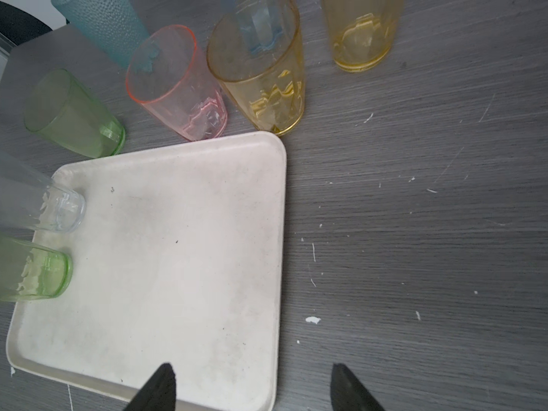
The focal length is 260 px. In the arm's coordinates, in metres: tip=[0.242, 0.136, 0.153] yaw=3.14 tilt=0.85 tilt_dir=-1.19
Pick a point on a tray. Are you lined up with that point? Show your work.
Tray: pixel (174, 246)
Where the gripper would land if lowered vertically: (324, 343)
Gap right in the picture ≈ -0.161 m
Gap up in the picture ≈ 0.092 m
Picture right, in the arm's axes = (cos(yaw), sin(yaw)) = (cos(3.14), sin(3.14)) = (-1.000, 0.002)
Picture up, in the arm's axes = (-sin(yaw), cos(yaw)) = (-0.002, -1.000)
Move = gap right × picture right + gap up × picture up = -0.161 × (-1.000, 0.002) + 0.092 × (-0.002, -1.000) = (0.161, -0.092) m
New position = tip + move = (0.242, 0.136) + (0.161, -0.092) = (0.403, 0.044) m
Length of the move = √(0.161² + (-0.092)²) = 0.185 m
Lined up (within 0.02 m)? 0.185 ≥ 0.02, so no
